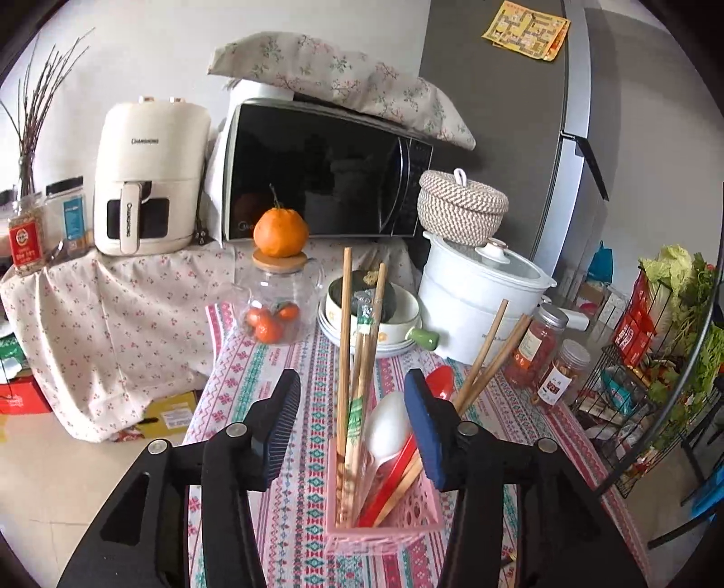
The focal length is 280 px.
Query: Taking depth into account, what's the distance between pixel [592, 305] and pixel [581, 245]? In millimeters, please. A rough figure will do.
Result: 1928
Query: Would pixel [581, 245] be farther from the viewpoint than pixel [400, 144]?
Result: Yes
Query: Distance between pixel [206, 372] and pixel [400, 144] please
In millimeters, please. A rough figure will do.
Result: 670
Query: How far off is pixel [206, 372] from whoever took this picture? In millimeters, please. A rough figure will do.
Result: 563
